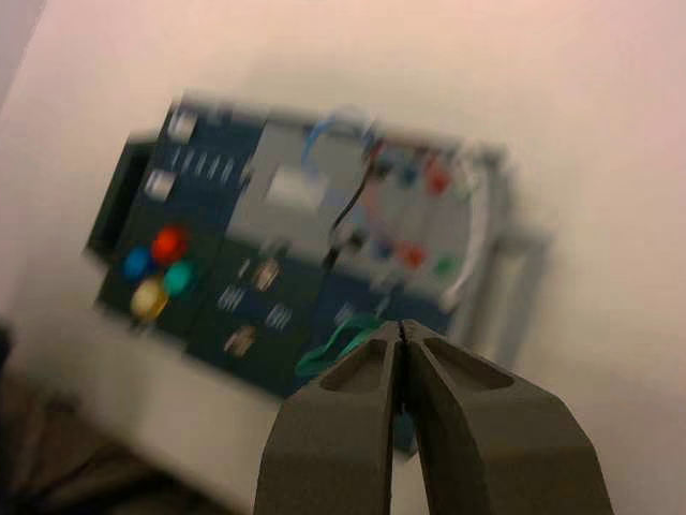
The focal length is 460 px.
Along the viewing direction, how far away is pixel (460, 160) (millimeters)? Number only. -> 319
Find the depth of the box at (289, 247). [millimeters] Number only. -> 360
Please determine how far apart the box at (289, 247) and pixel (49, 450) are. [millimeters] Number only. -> 382
